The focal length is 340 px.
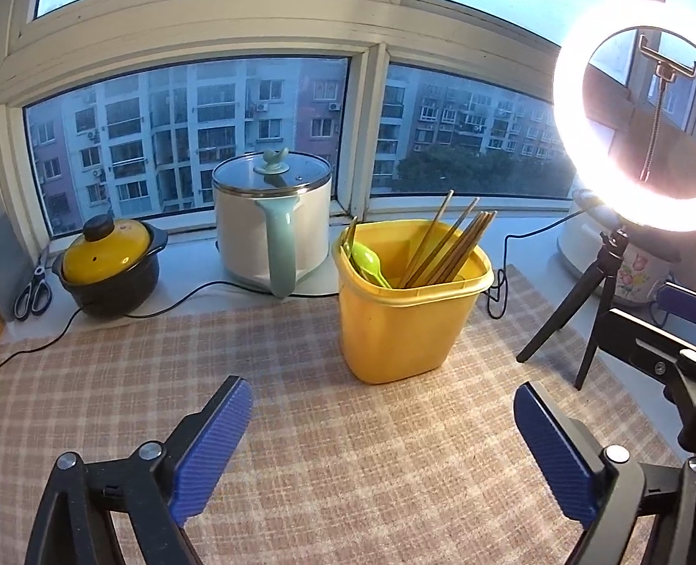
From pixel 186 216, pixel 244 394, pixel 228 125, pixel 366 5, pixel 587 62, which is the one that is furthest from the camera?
pixel 186 216

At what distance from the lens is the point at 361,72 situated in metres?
0.484

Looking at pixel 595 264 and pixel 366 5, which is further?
pixel 366 5

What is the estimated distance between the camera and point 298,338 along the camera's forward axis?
1.305 ft

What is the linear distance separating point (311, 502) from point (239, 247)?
12.44 inches

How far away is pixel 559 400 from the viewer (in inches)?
13.15

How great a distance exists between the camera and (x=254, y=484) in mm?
253

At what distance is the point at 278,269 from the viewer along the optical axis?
0.390 metres

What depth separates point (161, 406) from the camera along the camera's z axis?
301 mm

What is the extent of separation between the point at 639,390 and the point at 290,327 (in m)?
0.510

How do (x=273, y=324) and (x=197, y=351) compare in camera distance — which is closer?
(x=197, y=351)

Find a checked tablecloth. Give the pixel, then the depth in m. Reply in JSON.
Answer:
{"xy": [325, 490], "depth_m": 0.256}

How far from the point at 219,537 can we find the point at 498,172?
34.28 inches

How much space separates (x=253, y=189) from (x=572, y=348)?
0.484 m

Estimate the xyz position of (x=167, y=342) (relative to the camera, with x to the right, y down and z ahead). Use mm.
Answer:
(-226, 73, 369)

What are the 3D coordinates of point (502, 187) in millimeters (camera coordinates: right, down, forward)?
(392, -248, 775)

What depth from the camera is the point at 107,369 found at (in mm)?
322

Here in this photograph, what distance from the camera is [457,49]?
0.465m
